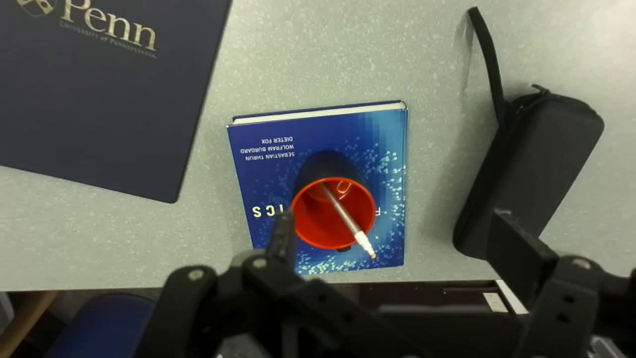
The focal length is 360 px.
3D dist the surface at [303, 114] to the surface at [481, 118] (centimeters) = 22.5
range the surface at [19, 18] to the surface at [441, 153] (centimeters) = 50.1
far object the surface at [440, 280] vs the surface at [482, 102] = surface at [440, 280]
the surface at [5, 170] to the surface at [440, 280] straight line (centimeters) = 63.7
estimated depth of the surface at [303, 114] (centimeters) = 43.1
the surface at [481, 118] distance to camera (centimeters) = 45.8
